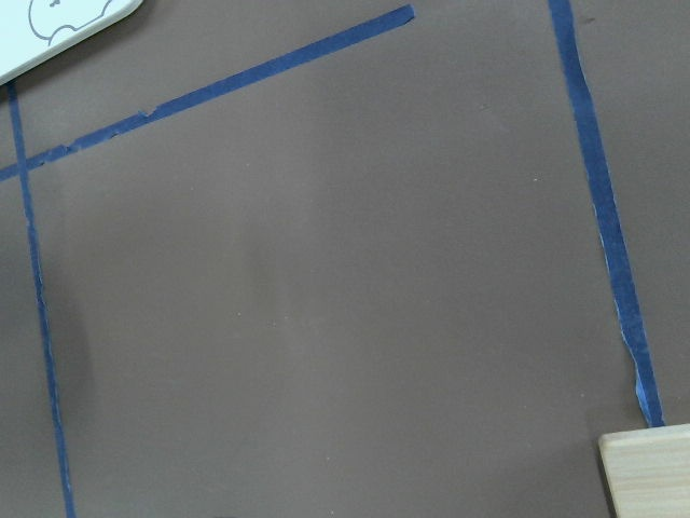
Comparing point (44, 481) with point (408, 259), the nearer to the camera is point (408, 259).
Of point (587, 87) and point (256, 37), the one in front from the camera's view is point (587, 87).
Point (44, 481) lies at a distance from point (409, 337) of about 31.7 cm.
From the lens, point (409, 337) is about 28.2 cm away.
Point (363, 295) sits 29.2 cm from the camera.
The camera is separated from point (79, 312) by 37.4 cm.
